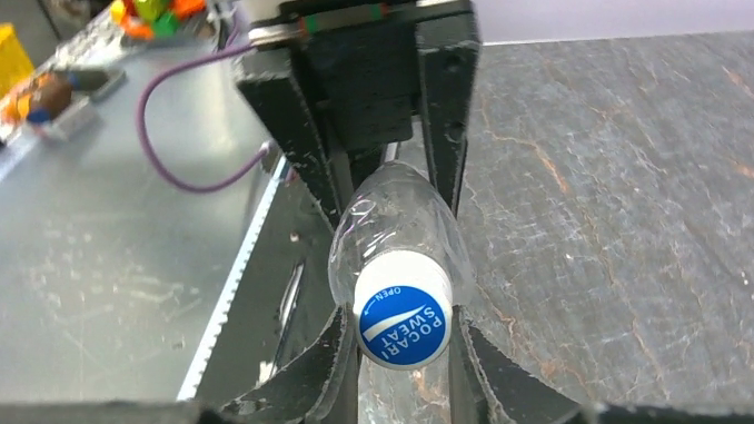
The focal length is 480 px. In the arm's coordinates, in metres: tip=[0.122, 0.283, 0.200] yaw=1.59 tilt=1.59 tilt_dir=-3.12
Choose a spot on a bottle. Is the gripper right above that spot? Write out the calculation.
Bottle: at (400, 274)
Spot straight below the gripper: (408, 313)
Gap right in the picture: about -0.001 m
Gap up in the picture: about 0.002 m
Picture right, in the arm's axes = (cos(yaw), sin(yaw)) = (cos(1.59), sin(1.59)) = (-0.019, 1.000)
Picture up, in the arm's axes = (-sin(yaw), cos(yaw)) = (-1.000, -0.019)
Move = gap right * picture right + gap up * picture up = -0.001 * (-0.019, 1.000) + 0.002 * (-1.000, -0.019) = (-0.002, -0.001) m
Goal = tip + move = (0.122, 0.283) + (-0.002, -0.001) = (0.120, 0.282) m
Distance to move = sqrt((-0.002)^2 + (-0.001)^2) = 0.002 m
Lined up (within 0.02 m)? 0.002 < 0.02, so yes
